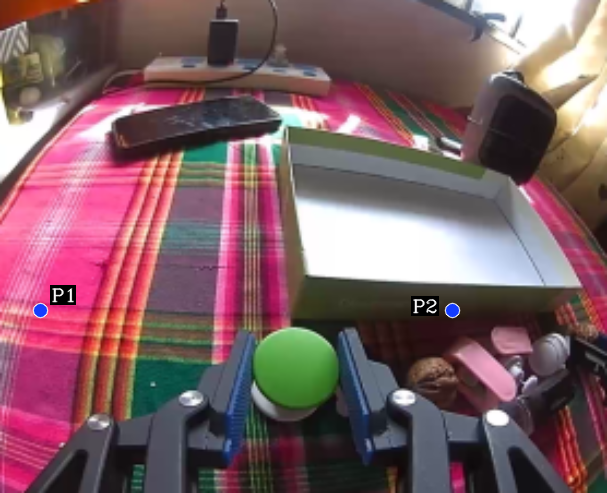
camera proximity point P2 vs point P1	point P1
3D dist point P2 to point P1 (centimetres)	24
